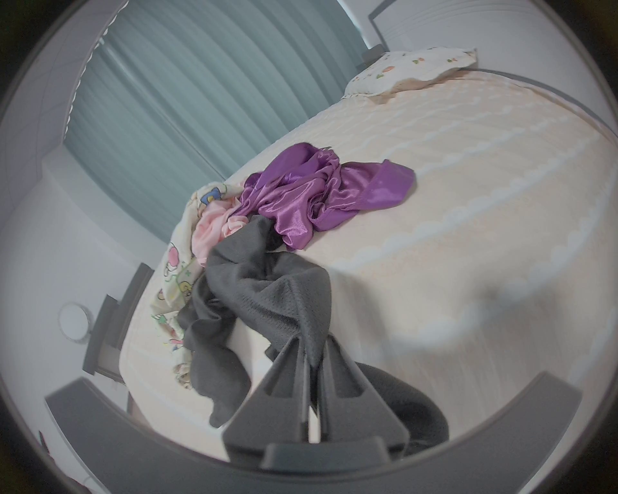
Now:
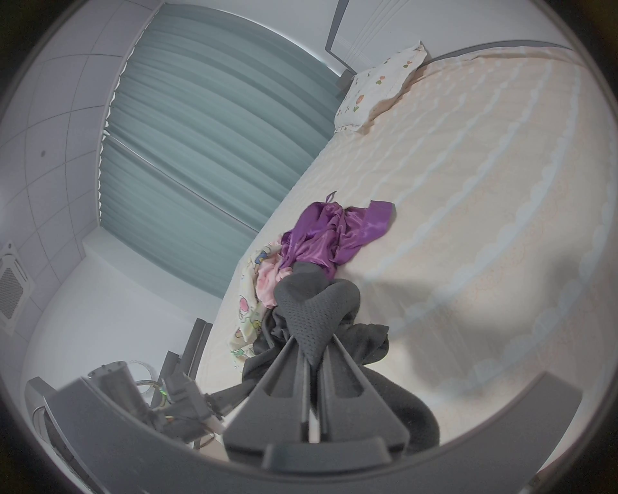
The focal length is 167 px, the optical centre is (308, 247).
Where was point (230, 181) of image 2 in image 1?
[211, 117]
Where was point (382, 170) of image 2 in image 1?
[399, 137]
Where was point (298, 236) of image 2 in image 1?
[269, 179]
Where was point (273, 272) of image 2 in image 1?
[221, 219]
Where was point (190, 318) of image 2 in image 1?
[134, 262]
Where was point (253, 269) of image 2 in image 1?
[196, 210]
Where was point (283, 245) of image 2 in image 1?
[246, 188]
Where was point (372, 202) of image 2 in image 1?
[386, 161]
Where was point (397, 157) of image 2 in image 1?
[422, 129]
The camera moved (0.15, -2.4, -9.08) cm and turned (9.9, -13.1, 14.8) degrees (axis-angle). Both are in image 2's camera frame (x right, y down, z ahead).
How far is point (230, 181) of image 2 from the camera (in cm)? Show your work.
Match in image 1: (211, 117)
Lens distortion: too large to triangulate
Depth ≈ 151.8 cm
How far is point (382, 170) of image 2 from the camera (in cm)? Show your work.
Match in image 1: (399, 137)
Lens distortion: too large to triangulate
Depth ≈ 31.3 cm
